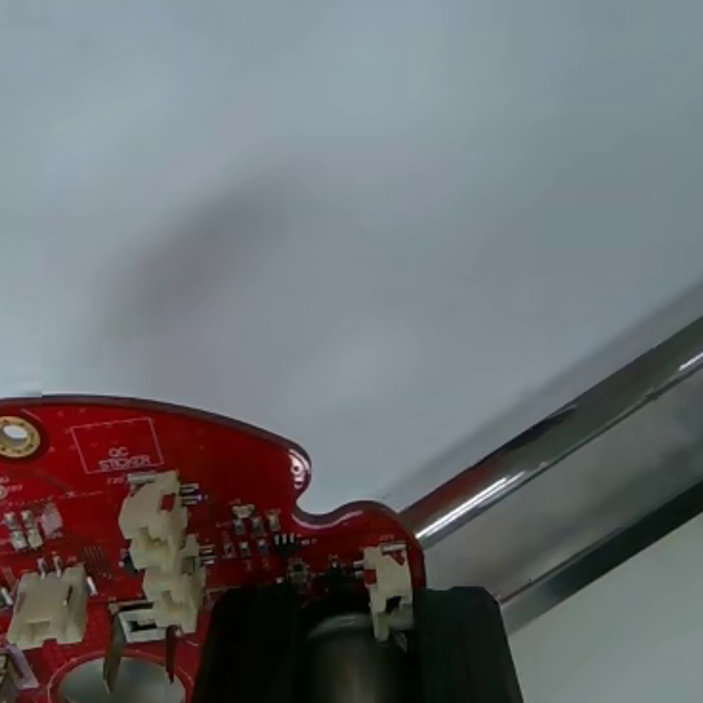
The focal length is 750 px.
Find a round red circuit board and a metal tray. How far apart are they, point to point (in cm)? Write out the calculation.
Round red circuit board: at (90, 507), depth: about 9.4 cm
Metal tray: at (646, 390), depth: about 18.6 cm
Difference in the image plane: about 10.5 cm
Depth difference = 18.6 - 9.4 = 9.2 cm
Distance = sqrt(difference in the image plane^2 + depth difference^2) = sqrt(10.5^2 + 9.2^2) = 14.0 cm
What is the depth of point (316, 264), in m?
0.17
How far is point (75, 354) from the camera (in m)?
0.16
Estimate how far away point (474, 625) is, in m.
0.09
